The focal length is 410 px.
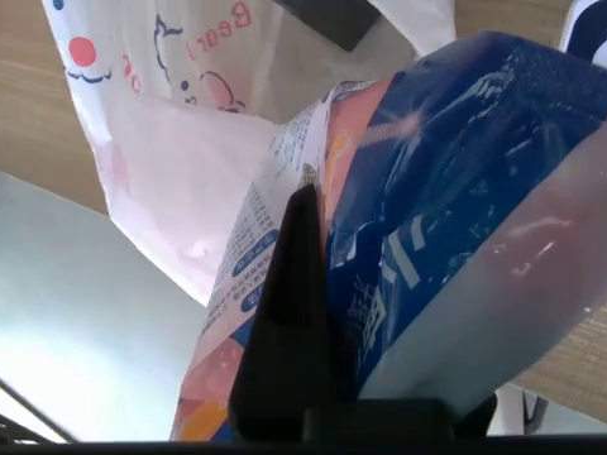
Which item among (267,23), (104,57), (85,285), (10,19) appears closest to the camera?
(104,57)

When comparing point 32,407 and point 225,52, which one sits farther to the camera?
point 32,407

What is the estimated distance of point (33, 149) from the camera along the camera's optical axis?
18.06 inches

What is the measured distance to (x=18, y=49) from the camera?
448 mm

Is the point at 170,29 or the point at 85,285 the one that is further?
the point at 85,285

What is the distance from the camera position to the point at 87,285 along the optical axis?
61.82 inches

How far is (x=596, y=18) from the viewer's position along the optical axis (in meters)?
0.173

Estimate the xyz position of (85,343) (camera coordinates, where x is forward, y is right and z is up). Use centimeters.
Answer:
(162.0, -86.5, -46.0)

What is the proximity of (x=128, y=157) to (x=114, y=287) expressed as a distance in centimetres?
147.3

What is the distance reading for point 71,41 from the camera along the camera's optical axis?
0.563ft

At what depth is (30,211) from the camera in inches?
65.58

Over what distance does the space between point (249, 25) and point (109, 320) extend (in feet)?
4.928

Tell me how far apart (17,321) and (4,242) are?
0.360 m

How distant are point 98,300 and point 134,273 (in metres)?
0.237

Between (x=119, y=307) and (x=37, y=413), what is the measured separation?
81.1 cm

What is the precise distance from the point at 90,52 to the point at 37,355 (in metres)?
2.028

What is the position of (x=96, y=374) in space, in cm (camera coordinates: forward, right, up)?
(161.5, -81.7, -58.3)

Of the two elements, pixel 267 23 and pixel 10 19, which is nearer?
pixel 267 23

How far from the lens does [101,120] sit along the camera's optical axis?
0.184 metres

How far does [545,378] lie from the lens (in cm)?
26.0

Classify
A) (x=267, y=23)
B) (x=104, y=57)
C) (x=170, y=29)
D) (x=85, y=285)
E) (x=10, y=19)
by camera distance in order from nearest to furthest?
1. (x=104, y=57)
2. (x=170, y=29)
3. (x=267, y=23)
4. (x=10, y=19)
5. (x=85, y=285)

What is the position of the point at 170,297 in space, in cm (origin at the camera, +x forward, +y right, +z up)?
(139.3, -45.0, -23.7)

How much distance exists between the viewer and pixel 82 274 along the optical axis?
157.8 cm
